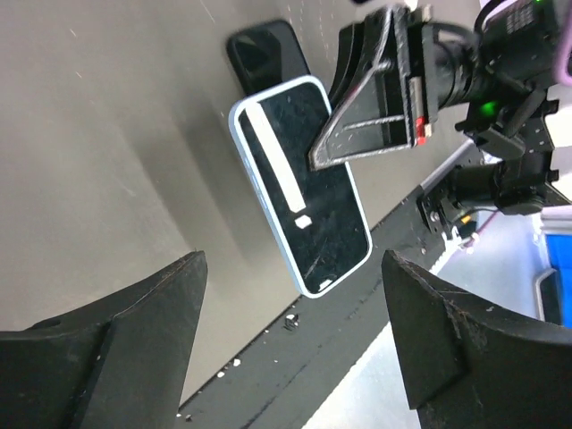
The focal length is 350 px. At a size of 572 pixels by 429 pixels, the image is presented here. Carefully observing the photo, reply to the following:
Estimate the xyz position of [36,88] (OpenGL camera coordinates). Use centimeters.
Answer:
(-16.4, 8.1, -22.2)

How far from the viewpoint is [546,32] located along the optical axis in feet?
0.769

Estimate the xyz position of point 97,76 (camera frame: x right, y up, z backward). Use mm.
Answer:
(-136, 98, -244)

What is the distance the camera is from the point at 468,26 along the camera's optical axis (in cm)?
57.2

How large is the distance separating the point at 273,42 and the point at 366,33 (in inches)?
4.05

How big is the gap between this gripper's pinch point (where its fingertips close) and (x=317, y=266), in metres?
0.112

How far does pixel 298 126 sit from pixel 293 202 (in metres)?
0.051

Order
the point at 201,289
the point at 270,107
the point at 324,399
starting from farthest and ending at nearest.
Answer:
1. the point at 324,399
2. the point at 270,107
3. the point at 201,289

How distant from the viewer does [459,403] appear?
7.8 centimetres

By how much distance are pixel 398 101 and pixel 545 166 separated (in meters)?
0.262

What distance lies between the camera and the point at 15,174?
8.52 inches

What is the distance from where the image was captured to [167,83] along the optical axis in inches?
10.75

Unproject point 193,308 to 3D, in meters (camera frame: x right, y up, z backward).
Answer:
(-0.036, -0.035, -0.130)

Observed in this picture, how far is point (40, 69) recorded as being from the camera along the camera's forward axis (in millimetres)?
223

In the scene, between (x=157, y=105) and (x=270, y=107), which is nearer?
(x=270, y=107)

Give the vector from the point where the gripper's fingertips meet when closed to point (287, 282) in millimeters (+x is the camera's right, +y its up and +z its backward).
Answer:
(-4, -48, -198)

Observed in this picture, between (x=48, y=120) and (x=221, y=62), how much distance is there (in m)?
0.142

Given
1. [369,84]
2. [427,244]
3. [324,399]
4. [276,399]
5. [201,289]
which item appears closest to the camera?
[201,289]

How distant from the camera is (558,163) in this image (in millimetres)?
391

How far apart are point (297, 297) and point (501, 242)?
1.593 ft

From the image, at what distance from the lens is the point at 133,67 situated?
258 mm

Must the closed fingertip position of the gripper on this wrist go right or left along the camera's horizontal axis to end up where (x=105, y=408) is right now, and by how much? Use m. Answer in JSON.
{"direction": "left", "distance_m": 0.040}

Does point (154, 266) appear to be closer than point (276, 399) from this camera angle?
Yes

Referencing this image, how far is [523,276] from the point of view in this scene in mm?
709

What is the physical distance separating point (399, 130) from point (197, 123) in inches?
6.35

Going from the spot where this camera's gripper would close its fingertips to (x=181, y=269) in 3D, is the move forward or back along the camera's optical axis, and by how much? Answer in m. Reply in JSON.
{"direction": "back", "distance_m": 0.030}

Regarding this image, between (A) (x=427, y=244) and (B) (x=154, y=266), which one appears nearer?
(B) (x=154, y=266)
